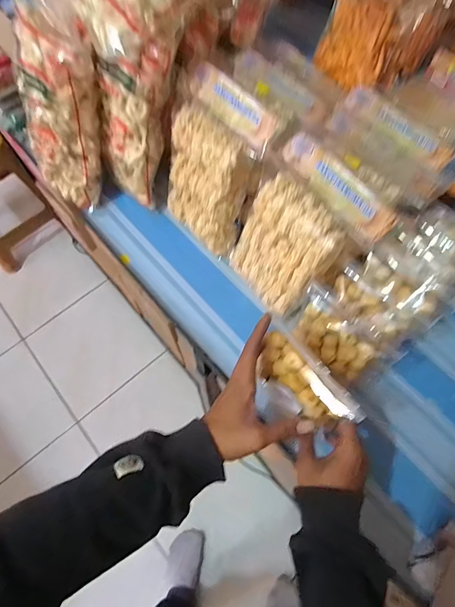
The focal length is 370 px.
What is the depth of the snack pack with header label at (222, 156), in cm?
60.8
